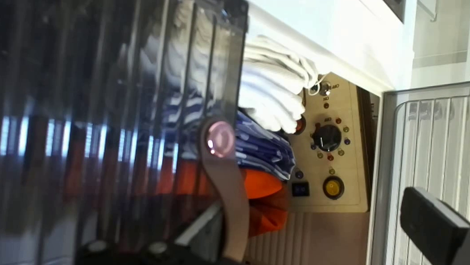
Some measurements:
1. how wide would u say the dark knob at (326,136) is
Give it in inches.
1.1
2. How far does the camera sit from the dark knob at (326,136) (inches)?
13.3
